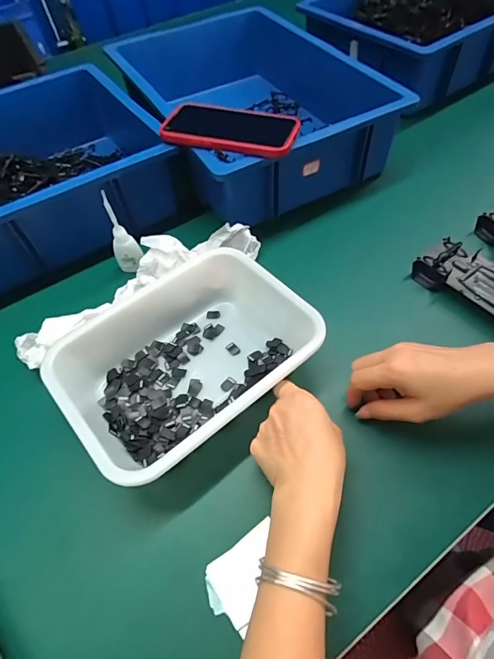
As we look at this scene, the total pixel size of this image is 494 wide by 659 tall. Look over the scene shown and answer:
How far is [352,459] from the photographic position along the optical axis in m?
0.375

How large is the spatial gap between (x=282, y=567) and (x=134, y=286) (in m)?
0.330

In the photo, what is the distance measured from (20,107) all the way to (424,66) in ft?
2.179

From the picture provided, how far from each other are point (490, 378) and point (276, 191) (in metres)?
0.362

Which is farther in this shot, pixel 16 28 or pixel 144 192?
pixel 16 28

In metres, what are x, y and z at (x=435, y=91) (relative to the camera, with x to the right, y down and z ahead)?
(0.349, -0.435, 0.744)

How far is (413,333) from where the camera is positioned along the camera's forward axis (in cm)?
49.9

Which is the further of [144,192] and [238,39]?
[238,39]

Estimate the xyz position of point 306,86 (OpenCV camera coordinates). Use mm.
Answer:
(116, -465, 789)

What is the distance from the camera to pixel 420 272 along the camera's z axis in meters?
0.495

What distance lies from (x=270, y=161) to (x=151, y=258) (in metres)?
0.186

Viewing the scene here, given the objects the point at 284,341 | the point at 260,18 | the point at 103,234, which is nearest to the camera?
the point at 284,341

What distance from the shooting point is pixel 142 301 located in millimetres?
446

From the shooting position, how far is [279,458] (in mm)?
307

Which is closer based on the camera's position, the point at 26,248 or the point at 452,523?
the point at 452,523

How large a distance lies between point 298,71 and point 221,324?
57.9 centimetres

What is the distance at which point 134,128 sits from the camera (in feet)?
2.385

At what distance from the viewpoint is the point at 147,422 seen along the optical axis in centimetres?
40.1

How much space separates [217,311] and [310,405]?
20.2 cm

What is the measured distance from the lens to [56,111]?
70.2 cm

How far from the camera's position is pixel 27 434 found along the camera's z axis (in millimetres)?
545

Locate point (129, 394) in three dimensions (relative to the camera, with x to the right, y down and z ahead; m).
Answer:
(-0.126, 0.072, 0.426)

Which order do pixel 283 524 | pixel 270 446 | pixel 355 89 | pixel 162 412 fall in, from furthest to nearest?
pixel 355 89 > pixel 162 412 > pixel 270 446 > pixel 283 524
